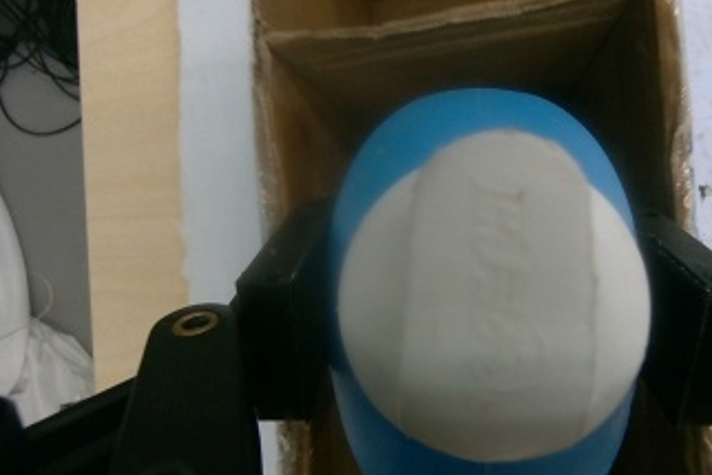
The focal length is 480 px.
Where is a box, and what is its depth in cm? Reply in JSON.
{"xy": [587, 25], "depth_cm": 12.5}
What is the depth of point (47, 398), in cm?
100.7
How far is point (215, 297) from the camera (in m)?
0.30
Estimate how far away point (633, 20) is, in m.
0.12
